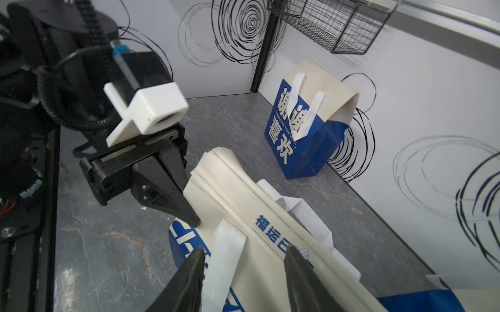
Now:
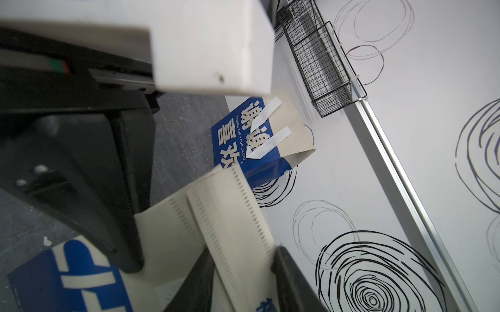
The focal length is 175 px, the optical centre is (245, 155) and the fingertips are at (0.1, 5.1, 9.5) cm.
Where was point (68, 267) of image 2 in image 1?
[176, 234]
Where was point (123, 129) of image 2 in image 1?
[162, 158]
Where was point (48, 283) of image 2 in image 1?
[174, 244]
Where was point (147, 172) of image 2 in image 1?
[182, 174]
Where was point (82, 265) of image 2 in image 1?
[179, 231]
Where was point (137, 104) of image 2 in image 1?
[165, 145]
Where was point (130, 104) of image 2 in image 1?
[162, 146]
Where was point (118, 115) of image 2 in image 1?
[159, 153]
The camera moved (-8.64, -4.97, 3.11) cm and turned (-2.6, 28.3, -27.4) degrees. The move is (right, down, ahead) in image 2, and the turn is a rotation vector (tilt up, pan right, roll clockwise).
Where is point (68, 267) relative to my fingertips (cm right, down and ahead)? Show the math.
Match in image 1: (176, 234)
Lens distortion: small
Without the rotation = (176, 234) rotated by (2.6, -28.3, 27.4) degrees = (-6, 175)
Parallax in y = 175 - 267 = -92 px
Pixels from centre = 175 - 155 = 20 px
Depth = (focal length · move down - pixels from centre · move ahead) / parallax = (175 · (-4.97) - 20 · 3.11) / (-92) = (-869.75 - 62.2) / (-92) = -931.95 / (-92) = 10.1 cm
Right of the camera ≈ -10.2 cm
Down from the camera ≈ 6.0 cm
From the fingertips = (right, down, depth) - fingertips = (-10.2, 6.0, 10.1) - (0.1, 5.1, 9.5) = (-10.3, 0.9, 0.6) cm
Is that point where the fingertips would close? no
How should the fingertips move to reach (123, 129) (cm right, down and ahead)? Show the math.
Match in image 1: (162, 158)
Lens distortion: small
Without the rotation = (162, 158) rotated by (2.6, -28.3, 27.4) degrees = (27, 64)
Parallax in x = 27 - 123 = -96 px
Pixels from centre = 27 - 245 = -218 px
Depth = (focal length · move right - pixels from centre · move ahead) / parallax = (175 · (-8.64) - (-218) · 3.11) / (-96) = (-1512 - (-677.98)) / (-96) = -834.02 / (-96) = 8.7 cm
Right of the camera = (x - centre x) · depth / focal length = (123 - 245) · 8.7 / 175 = -6.1 cm
Down from the camera = (y - centre y) · depth / focal length = (129 - 155) · 8.7 / 175 = -1.3 cm
From the fingertips = (right, down, depth) - fingertips = (-6.1, -1.3, 8.7) - (0.1, 5.1, 9.5) = (-6.2, -6.4, -0.8) cm
Is that point where the fingertips would close? no
